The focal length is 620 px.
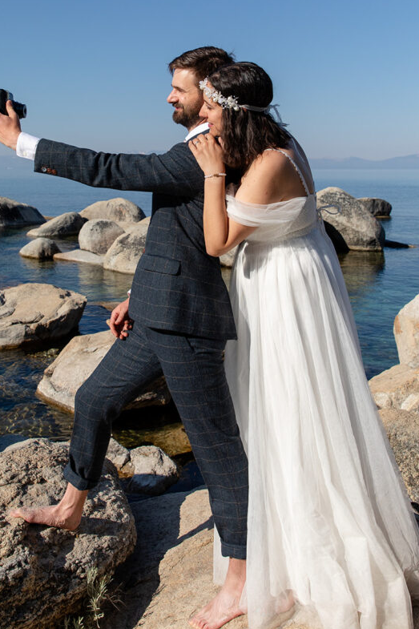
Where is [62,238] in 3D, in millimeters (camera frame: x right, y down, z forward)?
(-5487, -2842, 23150)

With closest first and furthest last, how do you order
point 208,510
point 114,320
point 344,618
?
point 344,618 < point 114,320 < point 208,510

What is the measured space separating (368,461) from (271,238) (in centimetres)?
112

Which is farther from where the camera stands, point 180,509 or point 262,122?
point 180,509

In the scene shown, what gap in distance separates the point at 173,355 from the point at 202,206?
69 centimetres

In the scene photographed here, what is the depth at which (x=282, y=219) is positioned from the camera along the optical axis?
272 centimetres

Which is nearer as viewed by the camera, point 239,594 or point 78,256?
point 239,594

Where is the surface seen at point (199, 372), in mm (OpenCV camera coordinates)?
(-43, 259, 2830)

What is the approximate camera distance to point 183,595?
10.8 feet

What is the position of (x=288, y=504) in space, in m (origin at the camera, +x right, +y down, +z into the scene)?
(0.35, 0.84, 2.79)

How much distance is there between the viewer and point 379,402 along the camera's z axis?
25.1ft

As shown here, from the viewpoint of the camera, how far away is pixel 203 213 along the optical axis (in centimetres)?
270

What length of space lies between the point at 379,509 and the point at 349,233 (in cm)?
2000

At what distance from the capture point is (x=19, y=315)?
10.4m

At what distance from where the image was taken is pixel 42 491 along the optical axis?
348cm

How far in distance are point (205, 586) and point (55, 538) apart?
815 millimetres

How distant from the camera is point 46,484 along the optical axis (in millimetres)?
3554

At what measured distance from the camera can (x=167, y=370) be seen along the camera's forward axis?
2864 millimetres

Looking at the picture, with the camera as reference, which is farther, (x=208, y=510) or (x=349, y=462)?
(x=208, y=510)

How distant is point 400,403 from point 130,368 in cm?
533

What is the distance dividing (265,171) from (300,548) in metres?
1.63

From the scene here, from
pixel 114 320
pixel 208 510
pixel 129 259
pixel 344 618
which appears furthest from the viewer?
pixel 129 259

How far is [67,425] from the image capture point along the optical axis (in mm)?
7699
